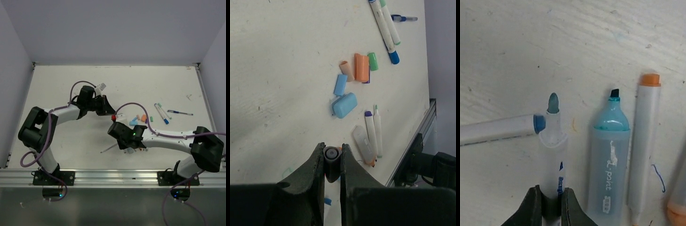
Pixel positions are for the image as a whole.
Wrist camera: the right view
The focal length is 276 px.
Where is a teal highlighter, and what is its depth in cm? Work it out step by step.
Location: (608, 167)
Edge pixels: (589, 160), (627, 164)
Apparent span = √((627 − 589)² + (164 − 160)²) = 38 px
Real span ≈ 2.4 cm
Distance = focal length × real span ÷ apparent span = 276 × 2.4 ÷ 38 = 17.4 cm
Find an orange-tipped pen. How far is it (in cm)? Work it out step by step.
Location: (643, 150)
Edge pixels: (630, 151), (651, 153)
Apparent span = √((651 − 630)² + (153 − 151)²) = 21 px
Real span ≈ 1.4 cm
Distance = focal length × real span ÷ apparent span = 276 × 1.4 ÷ 21 = 18.4 cm
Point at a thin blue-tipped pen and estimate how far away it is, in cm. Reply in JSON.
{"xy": [465, 134], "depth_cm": 18.7}
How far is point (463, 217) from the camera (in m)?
0.207
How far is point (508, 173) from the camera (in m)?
0.195
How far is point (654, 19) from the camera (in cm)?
16.4
